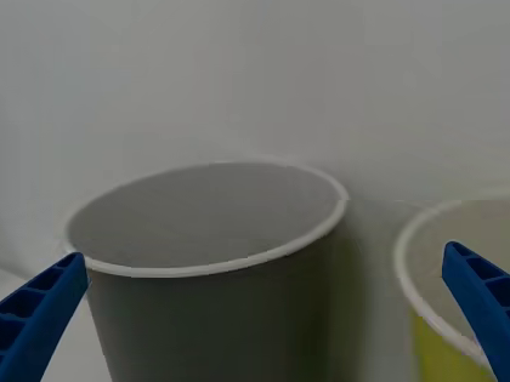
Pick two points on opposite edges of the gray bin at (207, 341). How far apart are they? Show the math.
Physical size ≈ 15.8 cm
Edges: (98, 336), (329, 336)
Apparent size = 329 - 98 = 231 px
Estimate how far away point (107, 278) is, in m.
0.28
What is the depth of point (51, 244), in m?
0.68
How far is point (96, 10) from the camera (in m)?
0.52
